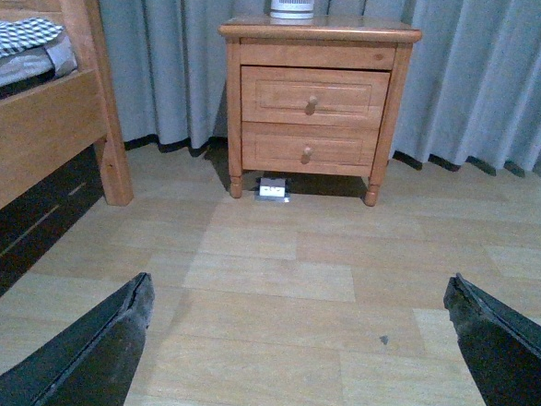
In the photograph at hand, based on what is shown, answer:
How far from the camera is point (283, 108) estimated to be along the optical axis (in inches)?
37.68

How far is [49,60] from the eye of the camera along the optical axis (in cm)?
76.7

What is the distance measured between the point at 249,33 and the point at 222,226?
19.54 inches

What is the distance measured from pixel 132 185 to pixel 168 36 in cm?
48.2

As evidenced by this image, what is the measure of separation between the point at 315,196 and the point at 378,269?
36.4 centimetres

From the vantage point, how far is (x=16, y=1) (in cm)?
79.4

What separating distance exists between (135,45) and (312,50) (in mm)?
650

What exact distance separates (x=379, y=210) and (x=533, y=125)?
63.0 cm

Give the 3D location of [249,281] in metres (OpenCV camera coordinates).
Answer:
(-0.048, 0.180, 0.837)

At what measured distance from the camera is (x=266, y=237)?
0.984m

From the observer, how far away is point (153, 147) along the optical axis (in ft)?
4.857

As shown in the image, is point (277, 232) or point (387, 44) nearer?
point (387, 44)

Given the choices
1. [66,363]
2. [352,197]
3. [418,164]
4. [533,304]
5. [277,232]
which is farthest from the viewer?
[418,164]

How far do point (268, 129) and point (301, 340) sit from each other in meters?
0.546

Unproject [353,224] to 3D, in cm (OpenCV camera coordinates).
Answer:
(23.5, 6.2, 104.8)

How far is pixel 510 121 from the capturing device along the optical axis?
122.2 centimetres

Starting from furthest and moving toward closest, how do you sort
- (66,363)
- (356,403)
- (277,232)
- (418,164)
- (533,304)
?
(418,164), (277,232), (533,304), (356,403), (66,363)

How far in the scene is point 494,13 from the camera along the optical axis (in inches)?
41.73

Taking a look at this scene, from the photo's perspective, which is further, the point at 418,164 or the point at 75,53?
the point at 418,164

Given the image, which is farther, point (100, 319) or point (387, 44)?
point (387, 44)

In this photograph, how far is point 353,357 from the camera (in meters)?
0.669

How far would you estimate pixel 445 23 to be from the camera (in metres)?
1.091

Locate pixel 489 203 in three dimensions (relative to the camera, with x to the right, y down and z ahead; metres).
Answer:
(0.690, 0.002, 1.158)
